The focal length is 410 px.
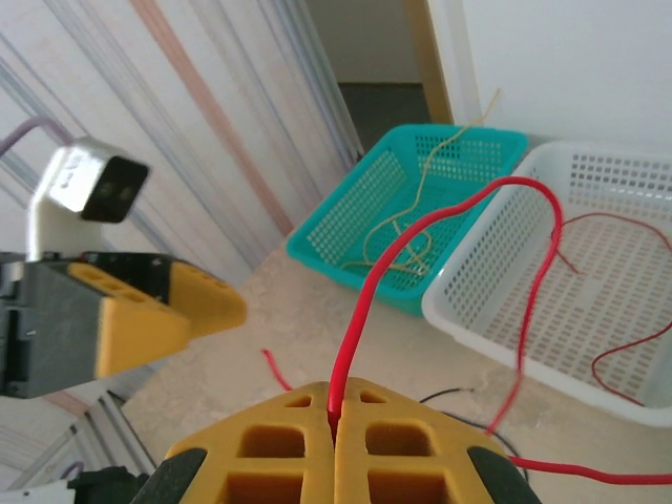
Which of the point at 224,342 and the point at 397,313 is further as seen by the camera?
the point at 224,342

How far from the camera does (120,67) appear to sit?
635 mm

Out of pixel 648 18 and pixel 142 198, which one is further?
pixel 142 198

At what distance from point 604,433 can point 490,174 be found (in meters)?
0.424

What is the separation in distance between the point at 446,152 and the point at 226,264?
489 millimetres

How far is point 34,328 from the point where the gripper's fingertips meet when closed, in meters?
0.163

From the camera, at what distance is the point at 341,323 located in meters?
0.655

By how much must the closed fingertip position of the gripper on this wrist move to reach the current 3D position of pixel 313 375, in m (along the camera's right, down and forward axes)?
(-0.030, 0.151, 0.514)

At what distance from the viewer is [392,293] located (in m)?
0.520

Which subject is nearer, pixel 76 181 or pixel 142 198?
pixel 76 181

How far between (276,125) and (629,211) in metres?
0.636

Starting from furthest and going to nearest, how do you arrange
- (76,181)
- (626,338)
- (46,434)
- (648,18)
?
(46,434), (648,18), (626,338), (76,181)

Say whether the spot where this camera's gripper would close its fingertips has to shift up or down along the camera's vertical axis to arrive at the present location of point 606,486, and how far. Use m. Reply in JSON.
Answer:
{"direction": "down", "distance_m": 0.194}

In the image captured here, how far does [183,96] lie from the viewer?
2.334 feet

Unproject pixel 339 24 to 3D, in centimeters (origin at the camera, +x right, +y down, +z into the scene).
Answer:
(4.1, -151.2, 276.6)

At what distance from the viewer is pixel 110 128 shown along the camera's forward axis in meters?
0.649

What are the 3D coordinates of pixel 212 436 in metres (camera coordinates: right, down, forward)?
(-0.020, 0.031, 0.068)

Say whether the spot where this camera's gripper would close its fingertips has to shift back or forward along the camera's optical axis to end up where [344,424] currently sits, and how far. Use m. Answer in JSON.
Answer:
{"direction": "back", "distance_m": 0.023}

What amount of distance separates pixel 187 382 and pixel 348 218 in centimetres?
39.3

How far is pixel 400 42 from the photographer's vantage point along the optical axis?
8.351ft

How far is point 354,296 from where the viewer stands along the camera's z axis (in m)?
0.682

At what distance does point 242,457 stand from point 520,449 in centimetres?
47.2

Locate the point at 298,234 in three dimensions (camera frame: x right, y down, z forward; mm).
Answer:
(-57, -24, 676)

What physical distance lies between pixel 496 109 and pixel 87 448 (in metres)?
0.924

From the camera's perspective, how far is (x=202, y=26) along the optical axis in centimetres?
70.1

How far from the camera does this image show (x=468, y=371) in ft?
1.716

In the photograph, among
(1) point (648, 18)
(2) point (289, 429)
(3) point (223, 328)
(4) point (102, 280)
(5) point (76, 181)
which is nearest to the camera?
(2) point (289, 429)
